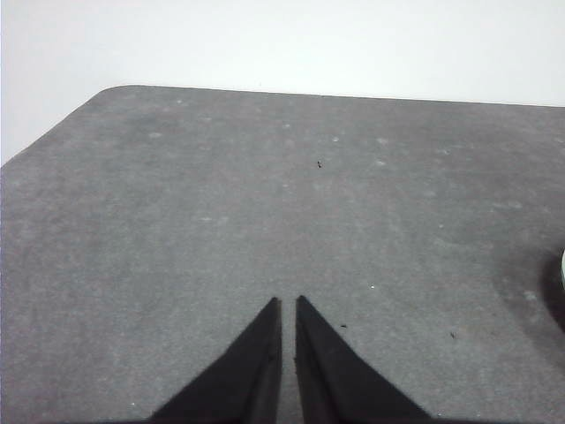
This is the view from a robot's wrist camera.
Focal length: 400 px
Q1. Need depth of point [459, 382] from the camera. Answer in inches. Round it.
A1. 9 inches or so.

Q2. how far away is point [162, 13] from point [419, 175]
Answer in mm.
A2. That's roughly 470 millimetres.

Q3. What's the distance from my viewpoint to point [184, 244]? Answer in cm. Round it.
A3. Close to 33 centimetres.

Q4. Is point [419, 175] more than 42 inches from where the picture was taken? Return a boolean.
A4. False

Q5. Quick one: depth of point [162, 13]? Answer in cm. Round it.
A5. Roughly 63 centimetres.

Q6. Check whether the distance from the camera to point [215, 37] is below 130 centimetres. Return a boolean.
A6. True

